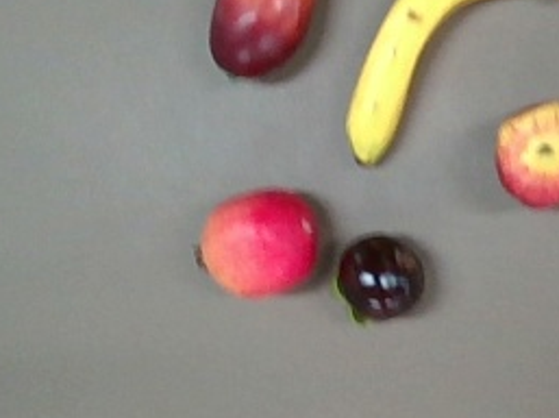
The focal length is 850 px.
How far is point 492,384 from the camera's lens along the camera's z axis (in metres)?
0.585

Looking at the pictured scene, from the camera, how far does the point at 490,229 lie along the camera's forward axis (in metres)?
0.582

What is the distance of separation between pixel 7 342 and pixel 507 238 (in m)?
0.398

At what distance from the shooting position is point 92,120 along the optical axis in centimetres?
67.4

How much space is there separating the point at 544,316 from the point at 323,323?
0.531ft

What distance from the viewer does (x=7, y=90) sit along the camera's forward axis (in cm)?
69.5

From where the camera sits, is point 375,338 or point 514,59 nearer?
point 514,59

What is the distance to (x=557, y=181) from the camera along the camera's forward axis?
0.507m

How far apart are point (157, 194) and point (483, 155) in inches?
9.71

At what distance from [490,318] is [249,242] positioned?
6.98 inches

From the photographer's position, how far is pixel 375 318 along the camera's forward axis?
577 millimetres

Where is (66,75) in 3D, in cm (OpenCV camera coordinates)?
(-15.7, -10.1, 68.0)

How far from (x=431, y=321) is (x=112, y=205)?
258mm

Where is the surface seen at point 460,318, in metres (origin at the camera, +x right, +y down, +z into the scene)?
(0.129, 0.079, 0.591)

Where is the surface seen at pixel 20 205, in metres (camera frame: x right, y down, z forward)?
(-0.195, -0.002, 0.696)

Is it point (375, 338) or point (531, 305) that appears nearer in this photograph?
point (531, 305)

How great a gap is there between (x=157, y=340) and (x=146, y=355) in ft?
0.049

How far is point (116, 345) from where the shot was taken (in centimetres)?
67.6

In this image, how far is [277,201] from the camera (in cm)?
58.2

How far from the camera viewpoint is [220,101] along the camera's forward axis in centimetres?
64.3

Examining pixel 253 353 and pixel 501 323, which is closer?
pixel 501 323
